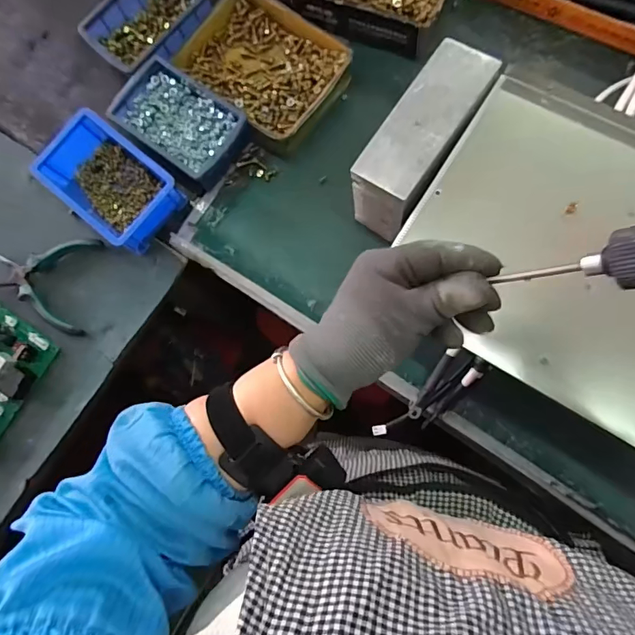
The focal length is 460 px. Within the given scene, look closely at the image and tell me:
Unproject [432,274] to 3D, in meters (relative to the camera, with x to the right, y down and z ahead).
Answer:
(0.075, -0.028, 0.298)

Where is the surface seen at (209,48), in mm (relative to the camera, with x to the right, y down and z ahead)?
(-134, -332, 567)

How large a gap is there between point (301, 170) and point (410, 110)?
0.164 meters

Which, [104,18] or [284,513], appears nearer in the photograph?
[284,513]

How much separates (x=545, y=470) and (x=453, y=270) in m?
0.307

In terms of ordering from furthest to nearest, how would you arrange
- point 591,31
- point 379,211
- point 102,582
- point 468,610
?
1. point 591,31
2. point 379,211
3. point 102,582
4. point 468,610

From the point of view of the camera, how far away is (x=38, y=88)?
0.590 meters

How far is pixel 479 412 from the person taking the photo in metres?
0.480

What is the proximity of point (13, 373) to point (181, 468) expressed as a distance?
0.370 m

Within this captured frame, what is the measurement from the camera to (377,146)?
419 millimetres

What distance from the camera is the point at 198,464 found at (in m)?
0.287

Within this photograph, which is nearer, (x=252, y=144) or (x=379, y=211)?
(x=379, y=211)

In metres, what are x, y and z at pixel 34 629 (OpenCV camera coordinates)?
(-0.128, 0.141, 0.204)

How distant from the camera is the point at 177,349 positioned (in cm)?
98.3

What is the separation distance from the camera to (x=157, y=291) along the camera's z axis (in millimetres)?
546

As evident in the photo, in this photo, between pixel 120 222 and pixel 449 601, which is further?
pixel 120 222

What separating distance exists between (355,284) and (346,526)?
146 millimetres

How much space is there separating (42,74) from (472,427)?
2.263 ft

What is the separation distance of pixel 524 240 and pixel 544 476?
0.798 feet

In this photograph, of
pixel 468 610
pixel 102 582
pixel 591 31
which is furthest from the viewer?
pixel 591 31

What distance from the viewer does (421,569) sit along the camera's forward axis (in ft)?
0.726

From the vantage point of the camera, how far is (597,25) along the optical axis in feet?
1.683

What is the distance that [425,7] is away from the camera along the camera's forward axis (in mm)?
544
